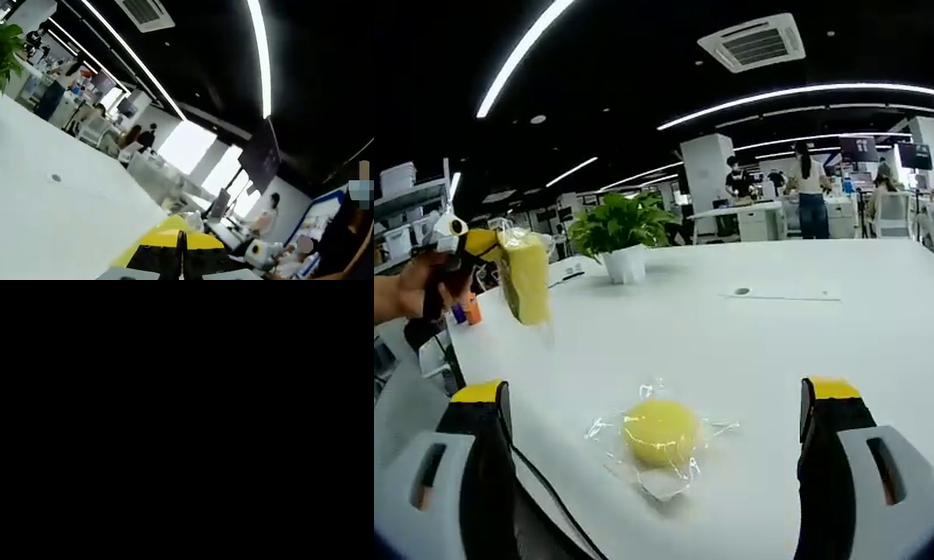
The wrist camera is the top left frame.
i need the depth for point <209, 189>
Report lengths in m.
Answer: 4.771 m
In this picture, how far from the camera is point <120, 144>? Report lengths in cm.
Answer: 316.7 cm
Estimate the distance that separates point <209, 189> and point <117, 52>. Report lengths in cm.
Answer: 524.4 cm
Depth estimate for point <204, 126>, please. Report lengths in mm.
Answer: 5725 mm
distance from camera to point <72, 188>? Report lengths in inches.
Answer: 17.6 in
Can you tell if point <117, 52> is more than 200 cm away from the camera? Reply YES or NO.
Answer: YES
